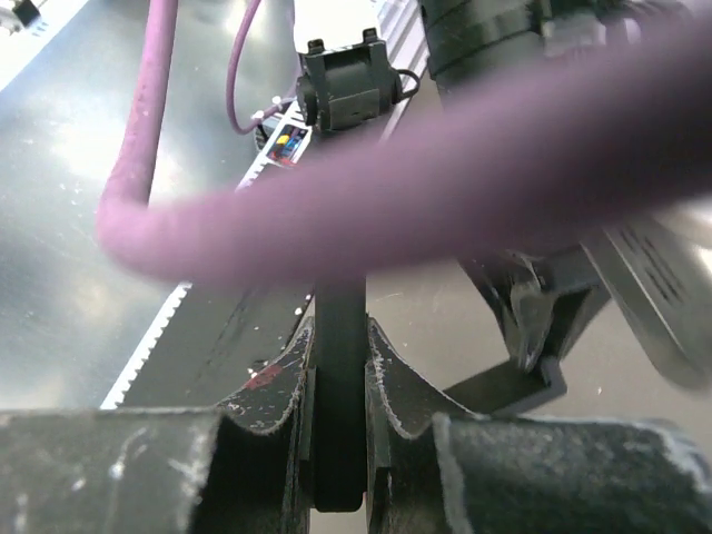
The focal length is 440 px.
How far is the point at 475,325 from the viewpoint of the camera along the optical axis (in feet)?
1.398

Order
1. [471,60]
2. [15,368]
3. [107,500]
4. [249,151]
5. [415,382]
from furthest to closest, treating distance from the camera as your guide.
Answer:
[249,151] > [15,368] > [471,60] > [415,382] > [107,500]

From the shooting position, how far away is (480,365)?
41.1 centimetres

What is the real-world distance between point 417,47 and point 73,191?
453 mm

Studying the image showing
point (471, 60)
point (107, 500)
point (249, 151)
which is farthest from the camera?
point (249, 151)

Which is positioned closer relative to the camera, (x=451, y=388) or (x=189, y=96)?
(x=451, y=388)

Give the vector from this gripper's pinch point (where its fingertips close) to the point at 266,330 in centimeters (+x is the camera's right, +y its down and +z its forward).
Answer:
(-8.2, 3.8, 27.2)

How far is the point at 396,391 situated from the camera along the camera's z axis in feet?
0.289

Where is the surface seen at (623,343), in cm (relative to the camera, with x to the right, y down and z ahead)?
(26.0, 7.1, 42.0)

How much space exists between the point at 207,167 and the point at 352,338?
44.3 cm

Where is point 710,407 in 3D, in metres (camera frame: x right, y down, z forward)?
(0.326, 0.126, 0.397)

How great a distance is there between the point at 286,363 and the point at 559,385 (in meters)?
0.149

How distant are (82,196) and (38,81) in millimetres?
194

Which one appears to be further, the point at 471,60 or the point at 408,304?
the point at 408,304

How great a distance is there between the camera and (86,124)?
514 mm

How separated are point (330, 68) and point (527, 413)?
1.002 ft

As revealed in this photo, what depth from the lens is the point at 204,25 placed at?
581 mm

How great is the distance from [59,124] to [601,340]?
64.7 cm

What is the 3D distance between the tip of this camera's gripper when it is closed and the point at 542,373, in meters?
0.107

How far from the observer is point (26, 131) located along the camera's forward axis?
509 mm

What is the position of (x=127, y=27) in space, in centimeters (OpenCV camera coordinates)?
(-30.6, -32.6, 57.7)

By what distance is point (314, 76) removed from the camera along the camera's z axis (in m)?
0.366

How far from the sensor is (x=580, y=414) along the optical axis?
1.294 ft

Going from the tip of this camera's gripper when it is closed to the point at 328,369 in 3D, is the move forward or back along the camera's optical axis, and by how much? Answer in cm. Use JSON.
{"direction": "back", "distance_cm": 4.7}

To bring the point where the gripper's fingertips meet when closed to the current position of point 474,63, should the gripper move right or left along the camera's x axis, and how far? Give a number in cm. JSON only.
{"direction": "right", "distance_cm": 3.8}

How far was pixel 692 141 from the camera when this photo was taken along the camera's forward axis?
0.058 meters

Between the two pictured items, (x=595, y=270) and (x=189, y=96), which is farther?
(x=189, y=96)
